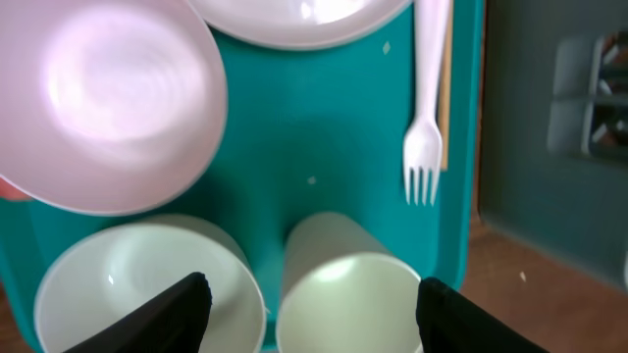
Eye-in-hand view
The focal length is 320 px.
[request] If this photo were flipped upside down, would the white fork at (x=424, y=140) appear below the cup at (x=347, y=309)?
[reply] Yes.
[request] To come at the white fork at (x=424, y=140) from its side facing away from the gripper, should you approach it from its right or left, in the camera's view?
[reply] Right.
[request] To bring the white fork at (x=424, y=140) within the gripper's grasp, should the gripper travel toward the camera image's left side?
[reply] No.
